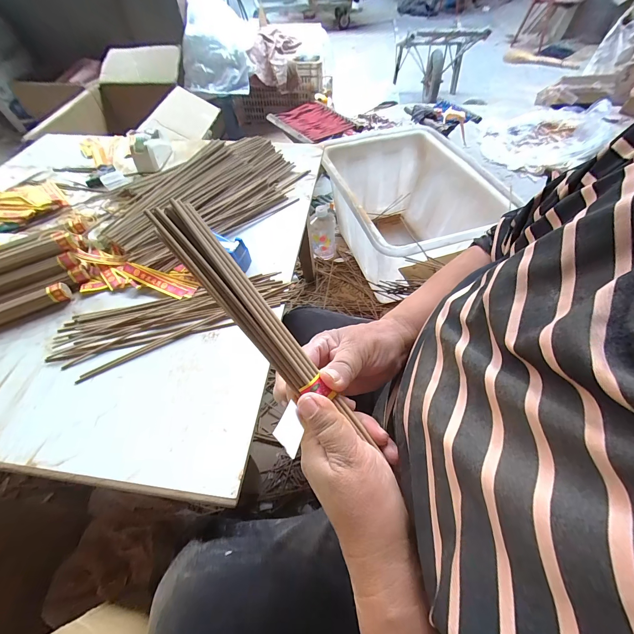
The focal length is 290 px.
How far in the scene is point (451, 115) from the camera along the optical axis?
1283mm

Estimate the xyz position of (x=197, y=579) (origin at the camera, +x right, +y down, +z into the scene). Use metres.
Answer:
(-0.110, 0.241, 0.270)

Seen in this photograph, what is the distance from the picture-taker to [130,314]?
0.452m

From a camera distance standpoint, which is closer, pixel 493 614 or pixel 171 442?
pixel 493 614

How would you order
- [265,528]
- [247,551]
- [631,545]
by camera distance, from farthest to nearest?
1. [265,528]
2. [247,551]
3. [631,545]

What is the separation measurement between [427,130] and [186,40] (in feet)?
4.536

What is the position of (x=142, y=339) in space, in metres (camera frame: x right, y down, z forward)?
(-0.255, 0.032, 0.429)

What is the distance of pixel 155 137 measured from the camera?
0.720 metres

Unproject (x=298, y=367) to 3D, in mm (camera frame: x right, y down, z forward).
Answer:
(-13, 36, 208)

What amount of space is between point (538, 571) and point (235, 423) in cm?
30.7

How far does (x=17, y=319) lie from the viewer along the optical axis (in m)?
0.454

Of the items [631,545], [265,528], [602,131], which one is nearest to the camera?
[631,545]

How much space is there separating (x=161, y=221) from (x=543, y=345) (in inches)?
9.04

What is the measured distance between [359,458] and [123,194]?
718 mm

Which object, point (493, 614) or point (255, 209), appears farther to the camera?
point (255, 209)

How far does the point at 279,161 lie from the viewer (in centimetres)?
66.7

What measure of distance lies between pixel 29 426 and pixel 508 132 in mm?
2095

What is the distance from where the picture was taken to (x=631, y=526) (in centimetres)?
9.6

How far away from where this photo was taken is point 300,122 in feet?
3.738

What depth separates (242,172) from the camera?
0.628 metres

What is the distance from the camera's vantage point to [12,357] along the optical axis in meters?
0.420

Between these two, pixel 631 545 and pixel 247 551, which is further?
pixel 247 551

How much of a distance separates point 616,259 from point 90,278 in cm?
63.9
